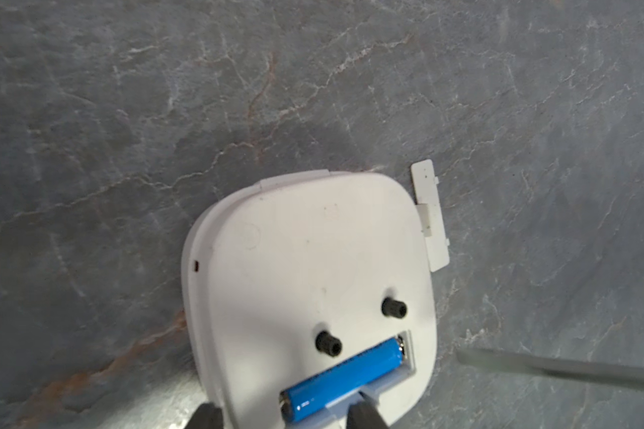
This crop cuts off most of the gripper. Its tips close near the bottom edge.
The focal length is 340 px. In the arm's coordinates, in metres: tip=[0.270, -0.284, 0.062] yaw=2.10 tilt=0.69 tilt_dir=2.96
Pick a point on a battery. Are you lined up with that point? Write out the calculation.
Battery: pixel (327, 386)
Where the gripper would land, going straight down: (268, 408)
Gap right in the image ≈ 0.022 m
Gap up in the image ≈ 0.002 m
Image right, in the arm's axes = (cos(yaw), sin(yaw)) = (cos(2.10), sin(2.10)) = (-0.505, 0.863)
Image up, in the arm's axes = (-sin(yaw), cos(yaw)) = (-0.863, -0.505)
Move = gap right · image right + gap up · image up = 0.022 · (-0.505, 0.863) + 0.002 · (-0.863, -0.505) = (-0.013, 0.018) m
New position = tip + move = (0.270, -0.284) + (-0.013, 0.018) = (0.257, -0.266) m
Distance to move = √((-0.013)² + 0.018²) = 0.022 m
Lined up (within 0.02 m)? 0.022 ≥ 0.02, so no
